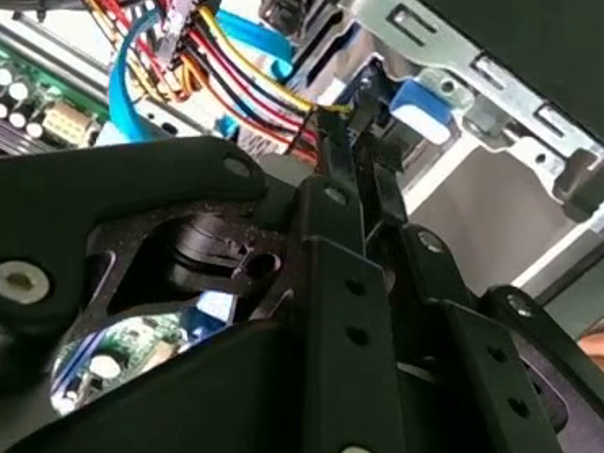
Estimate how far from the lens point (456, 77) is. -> 171 millimetres
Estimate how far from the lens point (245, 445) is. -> 70 millimetres
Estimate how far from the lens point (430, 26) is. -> 152 millimetres
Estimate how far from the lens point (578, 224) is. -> 188 millimetres
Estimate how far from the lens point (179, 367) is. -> 76 millimetres
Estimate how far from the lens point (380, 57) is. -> 180 millimetres
